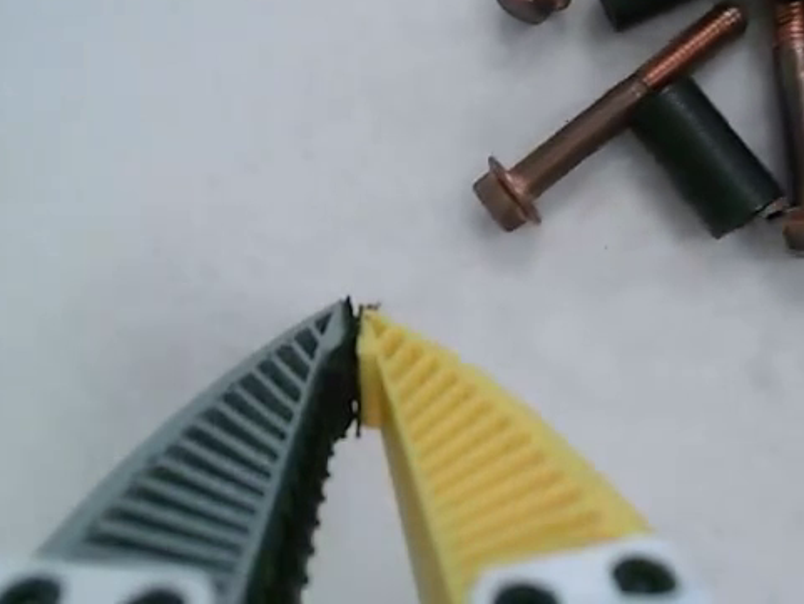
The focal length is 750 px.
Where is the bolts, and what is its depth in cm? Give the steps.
Location: (607, 116)
Edge pixels: (490, 213), (700, 17)
Span in the image = √((700 - 490)² + (213 - 17)²) = 287 px
Physical span ≈ 7.1 cm
Distance = focal length × physical span / span in the image = 750 × 7.1 / 287 = 18.6 cm
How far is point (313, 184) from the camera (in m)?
0.229
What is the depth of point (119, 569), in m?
0.076
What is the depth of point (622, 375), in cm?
18.6
